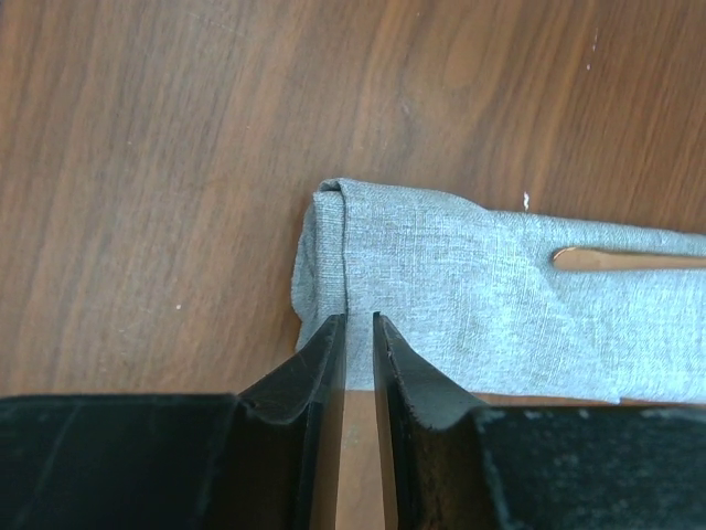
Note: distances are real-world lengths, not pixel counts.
Euclidean the spot at (362,214)–the spot at (419,319): 2.0 inches
camera-to-spot at (461,359) distance: 7.4 inches
the spot at (614,145) distance from lens: 8.7 inches
the spot at (662,387) distance from lens: 8.3 inches
